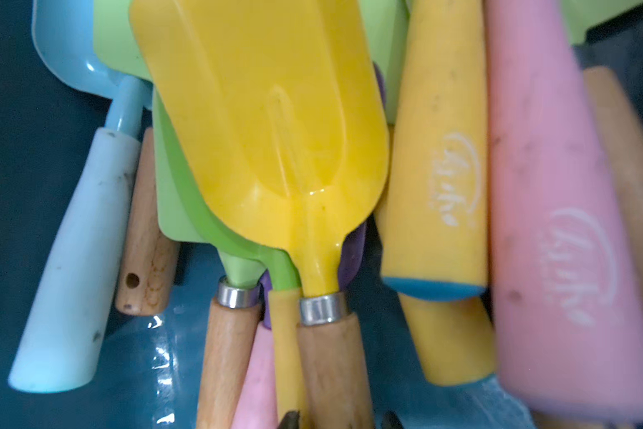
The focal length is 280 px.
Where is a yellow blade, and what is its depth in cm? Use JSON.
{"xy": [260, 68], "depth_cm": 8.3}
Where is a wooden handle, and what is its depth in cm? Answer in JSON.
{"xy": [152, 251], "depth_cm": 13.1}
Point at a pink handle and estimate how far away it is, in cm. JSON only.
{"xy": [577, 364], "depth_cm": 5.1}
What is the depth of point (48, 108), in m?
0.119
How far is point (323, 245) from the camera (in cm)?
9.0
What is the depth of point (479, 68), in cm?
7.1
